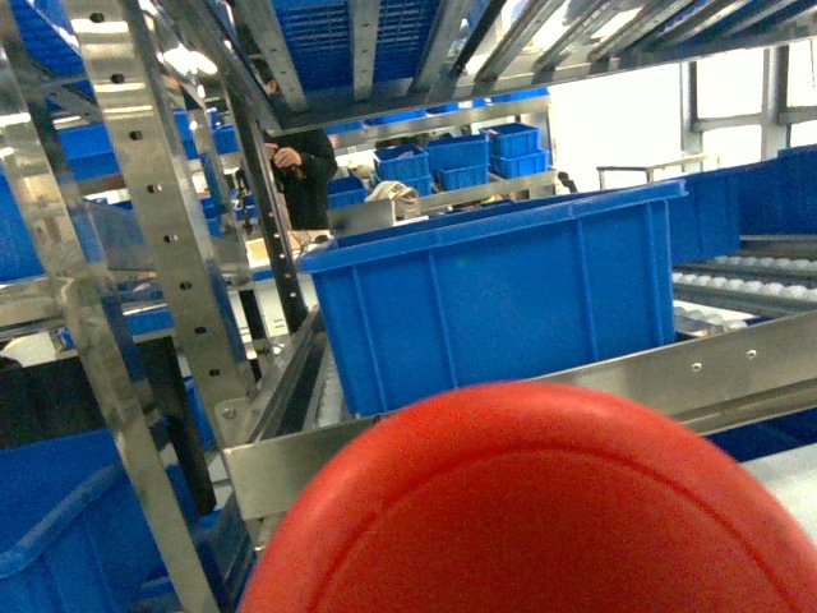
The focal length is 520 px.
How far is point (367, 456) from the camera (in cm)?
13.9
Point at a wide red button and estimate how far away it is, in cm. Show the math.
Position in the image: (536, 511)
Opposite edges: (299, 496), (772, 496)
Apparent span = 772 - 299 = 473 px
True span ≈ 13.0 cm
Depth = focal length · true span / apparent span = 520 · 13.0 / 473 = 14.3 cm
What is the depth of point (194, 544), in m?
0.576
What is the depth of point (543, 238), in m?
0.469
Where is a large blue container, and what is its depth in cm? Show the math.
Position in the image: (498, 293)
Opposite edges: (328, 333), (670, 259)
Apparent span = √((670 - 328)² + (333 - 259)²) = 350 px
True span ≈ 33.3 cm
Depth = focal length · true span / apparent span = 520 · 33.3 / 350 = 49.5 cm
